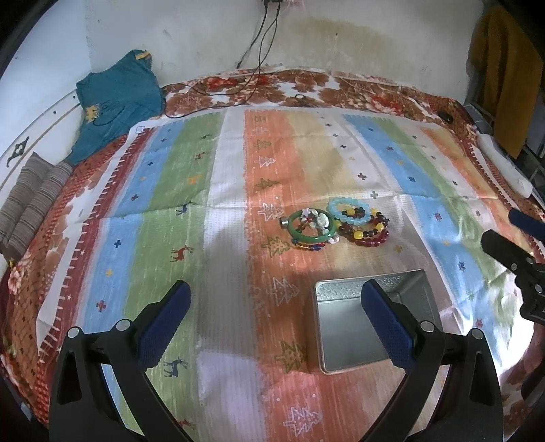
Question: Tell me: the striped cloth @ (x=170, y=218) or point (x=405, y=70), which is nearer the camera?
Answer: The striped cloth @ (x=170, y=218)

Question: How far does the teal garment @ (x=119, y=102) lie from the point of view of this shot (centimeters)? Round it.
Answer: 51 cm

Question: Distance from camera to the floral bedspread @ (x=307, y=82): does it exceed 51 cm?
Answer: Yes

